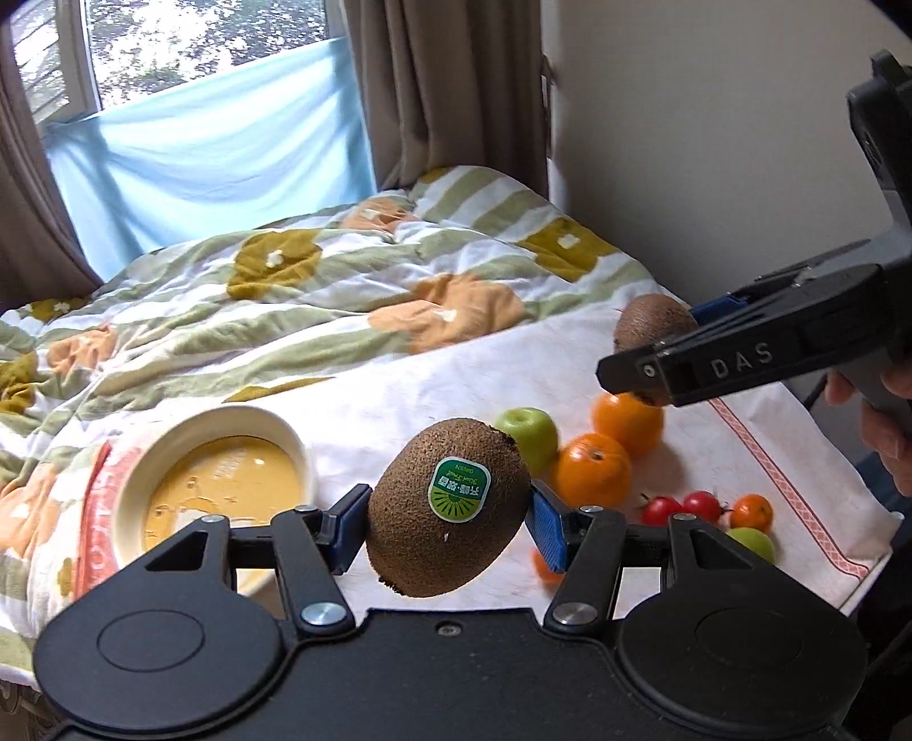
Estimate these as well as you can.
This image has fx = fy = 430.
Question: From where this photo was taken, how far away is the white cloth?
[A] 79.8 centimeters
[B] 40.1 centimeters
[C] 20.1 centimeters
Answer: [B] 40.1 centimeters

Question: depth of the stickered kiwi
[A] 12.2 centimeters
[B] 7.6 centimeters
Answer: [A] 12.2 centimeters

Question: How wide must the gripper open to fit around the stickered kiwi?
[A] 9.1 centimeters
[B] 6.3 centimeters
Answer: [B] 6.3 centimeters

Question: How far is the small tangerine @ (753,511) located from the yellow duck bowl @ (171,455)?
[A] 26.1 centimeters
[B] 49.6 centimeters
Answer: [B] 49.6 centimeters

